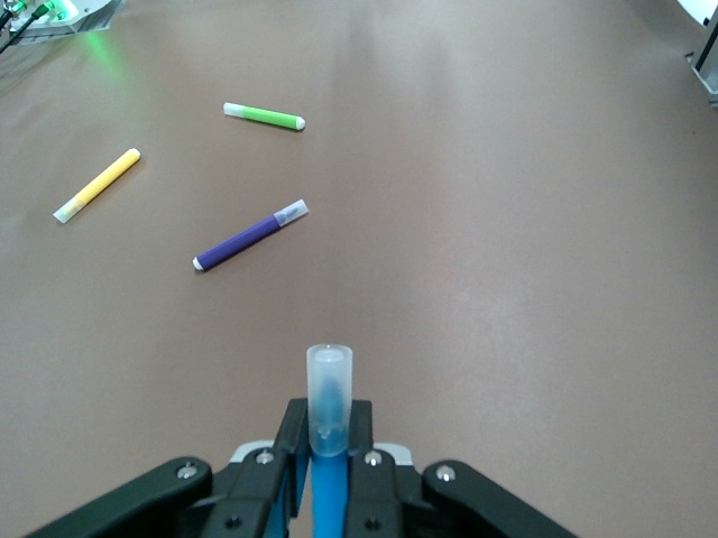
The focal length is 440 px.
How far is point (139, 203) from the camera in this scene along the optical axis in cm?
53.3

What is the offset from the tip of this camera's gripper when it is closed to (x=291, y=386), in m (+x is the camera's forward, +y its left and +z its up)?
(0.200, 0.048, -0.037)

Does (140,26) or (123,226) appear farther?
(140,26)

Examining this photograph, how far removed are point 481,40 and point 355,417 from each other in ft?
1.980

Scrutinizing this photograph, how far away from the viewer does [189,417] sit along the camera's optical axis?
0.365 metres

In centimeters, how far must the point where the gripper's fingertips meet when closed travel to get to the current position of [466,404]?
19.4

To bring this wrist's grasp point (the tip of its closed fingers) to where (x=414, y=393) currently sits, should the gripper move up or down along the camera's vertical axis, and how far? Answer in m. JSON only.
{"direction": "down", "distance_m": 0.037}

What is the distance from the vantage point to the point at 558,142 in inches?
18.19

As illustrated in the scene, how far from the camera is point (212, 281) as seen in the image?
0.442 meters

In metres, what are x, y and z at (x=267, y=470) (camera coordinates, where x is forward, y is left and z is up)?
(0.113, 0.025, -0.052)

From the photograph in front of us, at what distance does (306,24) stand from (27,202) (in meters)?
0.494

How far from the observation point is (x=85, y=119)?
668 mm

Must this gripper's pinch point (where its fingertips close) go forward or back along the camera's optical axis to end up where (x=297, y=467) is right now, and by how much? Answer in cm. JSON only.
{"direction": "back", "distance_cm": 3.2}

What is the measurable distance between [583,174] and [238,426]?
0.401 m

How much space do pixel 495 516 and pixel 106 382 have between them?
40.7 cm

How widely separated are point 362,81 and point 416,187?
0.220 m

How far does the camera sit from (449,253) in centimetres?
40.9

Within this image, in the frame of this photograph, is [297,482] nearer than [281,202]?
Yes

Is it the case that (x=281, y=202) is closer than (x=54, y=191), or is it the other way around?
(x=281, y=202)

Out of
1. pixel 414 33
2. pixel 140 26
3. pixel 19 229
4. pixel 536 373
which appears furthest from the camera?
pixel 140 26

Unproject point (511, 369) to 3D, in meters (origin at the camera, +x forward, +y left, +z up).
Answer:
(0.339, -0.117, -0.077)

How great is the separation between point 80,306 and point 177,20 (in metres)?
0.620

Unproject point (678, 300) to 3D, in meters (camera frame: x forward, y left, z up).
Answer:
(0.344, -0.253, -0.024)

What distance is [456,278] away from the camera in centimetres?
39.3

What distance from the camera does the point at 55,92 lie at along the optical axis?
737 millimetres

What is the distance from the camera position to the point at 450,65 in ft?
1.883

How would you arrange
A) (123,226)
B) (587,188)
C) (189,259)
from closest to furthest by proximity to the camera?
(587,188)
(189,259)
(123,226)
